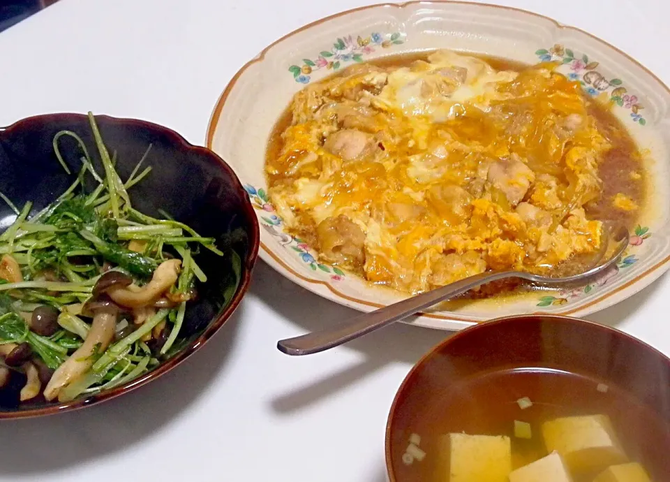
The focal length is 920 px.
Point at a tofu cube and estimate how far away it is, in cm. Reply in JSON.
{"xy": [584, 442], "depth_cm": 37.7}
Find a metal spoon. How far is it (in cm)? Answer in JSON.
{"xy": [442, 294], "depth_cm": 44.2}
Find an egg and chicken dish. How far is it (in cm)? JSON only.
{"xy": [450, 170], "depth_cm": 54.8}
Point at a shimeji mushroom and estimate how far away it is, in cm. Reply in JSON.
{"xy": [88, 347], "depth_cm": 41.7}
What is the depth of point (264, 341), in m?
0.46
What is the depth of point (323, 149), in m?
0.56
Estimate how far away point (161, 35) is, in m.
0.65
